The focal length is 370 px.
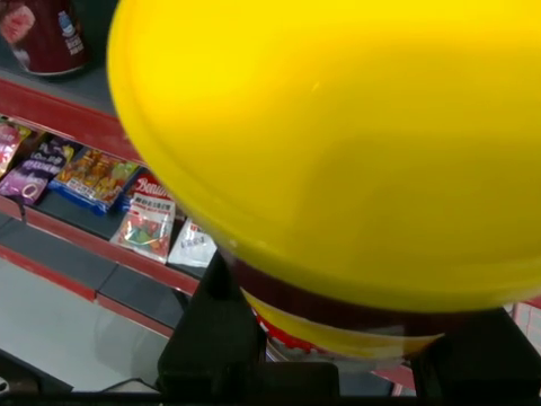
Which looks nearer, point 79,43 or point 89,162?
point 79,43

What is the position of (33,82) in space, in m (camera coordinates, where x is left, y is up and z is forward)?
(0.232, 0.118, 0.385)

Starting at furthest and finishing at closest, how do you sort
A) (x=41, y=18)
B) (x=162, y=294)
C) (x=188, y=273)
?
(x=162, y=294) > (x=188, y=273) > (x=41, y=18)

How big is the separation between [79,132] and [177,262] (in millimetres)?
392

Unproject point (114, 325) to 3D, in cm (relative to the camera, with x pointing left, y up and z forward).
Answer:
(48.8, -38.4, 120.9)

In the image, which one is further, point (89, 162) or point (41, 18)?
point (89, 162)

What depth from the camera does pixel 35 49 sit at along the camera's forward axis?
0.344 metres

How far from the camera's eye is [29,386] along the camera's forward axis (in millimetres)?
373

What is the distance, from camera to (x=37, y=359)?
119.0 centimetres

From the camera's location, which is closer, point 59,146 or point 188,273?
point 188,273

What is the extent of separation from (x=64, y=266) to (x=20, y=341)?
0.271 meters

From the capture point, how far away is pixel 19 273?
1.329m

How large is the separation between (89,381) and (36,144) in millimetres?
707

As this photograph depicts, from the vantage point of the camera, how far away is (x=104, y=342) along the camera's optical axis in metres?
1.189

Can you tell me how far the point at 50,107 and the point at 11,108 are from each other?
0.058 m

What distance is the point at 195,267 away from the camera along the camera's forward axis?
0.715 meters

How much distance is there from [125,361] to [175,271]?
0.602 meters

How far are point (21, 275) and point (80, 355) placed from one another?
36.9 centimetres

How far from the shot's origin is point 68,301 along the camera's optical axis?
1.262 meters

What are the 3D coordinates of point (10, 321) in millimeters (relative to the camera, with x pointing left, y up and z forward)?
(822, -378, 1251)

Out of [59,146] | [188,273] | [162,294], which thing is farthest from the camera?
[162,294]

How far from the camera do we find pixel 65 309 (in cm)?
125.1

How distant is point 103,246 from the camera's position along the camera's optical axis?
2.552ft
